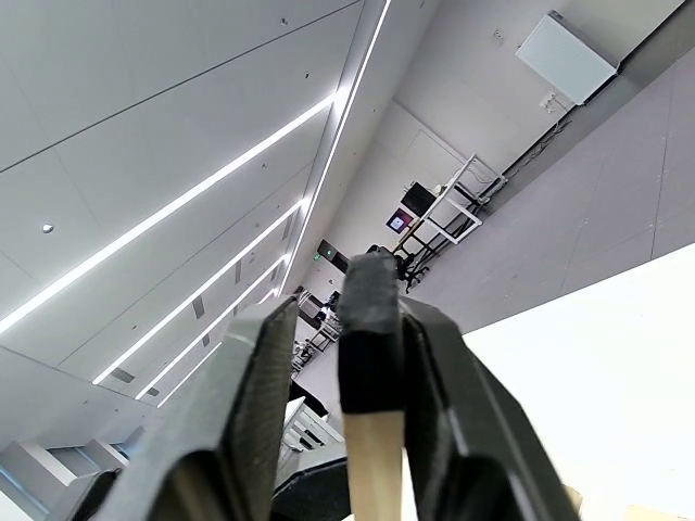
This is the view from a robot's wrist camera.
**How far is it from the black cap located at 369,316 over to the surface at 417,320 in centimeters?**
1.4 centimetres

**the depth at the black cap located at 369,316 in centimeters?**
7.2 centimetres

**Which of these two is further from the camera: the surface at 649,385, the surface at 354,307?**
The surface at 649,385

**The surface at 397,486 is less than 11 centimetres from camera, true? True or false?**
True

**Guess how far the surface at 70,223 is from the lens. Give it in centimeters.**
214.5 centimetres

